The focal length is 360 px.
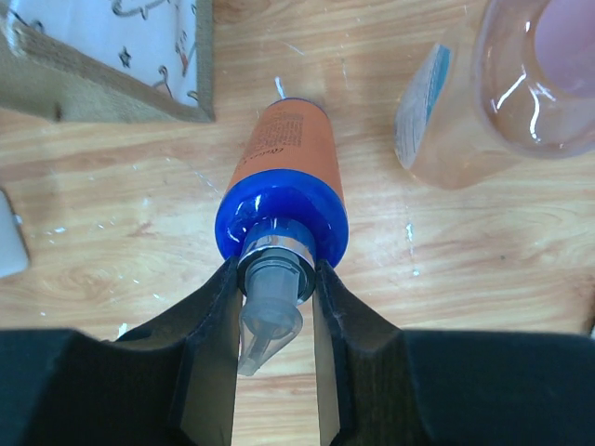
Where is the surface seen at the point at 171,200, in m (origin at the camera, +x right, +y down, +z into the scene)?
(-0.100, -0.017, 0.293)

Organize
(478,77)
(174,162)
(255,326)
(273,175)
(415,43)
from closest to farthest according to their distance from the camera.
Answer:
(255,326) < (478,77) < (273,175) < (415,43) < (174,162)

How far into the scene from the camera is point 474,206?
0.881 feet

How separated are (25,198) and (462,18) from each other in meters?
0.38

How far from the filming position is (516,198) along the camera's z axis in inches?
10.42

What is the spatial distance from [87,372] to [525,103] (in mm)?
122

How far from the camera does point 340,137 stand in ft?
0.90

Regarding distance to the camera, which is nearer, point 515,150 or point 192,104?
point 515,150

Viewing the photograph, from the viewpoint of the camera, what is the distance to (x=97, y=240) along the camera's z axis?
30.4cm

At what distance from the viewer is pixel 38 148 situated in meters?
0.30

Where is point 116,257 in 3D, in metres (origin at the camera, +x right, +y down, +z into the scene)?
(-0.151, 0.032, 0.304)

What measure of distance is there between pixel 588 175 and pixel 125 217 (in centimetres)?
35.5

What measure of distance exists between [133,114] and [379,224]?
20.5 cm

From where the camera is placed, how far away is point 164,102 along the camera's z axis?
8.94 inches

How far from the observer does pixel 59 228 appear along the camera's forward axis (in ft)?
1.01

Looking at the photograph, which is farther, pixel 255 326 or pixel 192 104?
pixel 192 104

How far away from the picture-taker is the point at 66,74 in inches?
5.90

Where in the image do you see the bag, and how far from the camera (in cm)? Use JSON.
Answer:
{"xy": [112, 56], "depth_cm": 17.8}
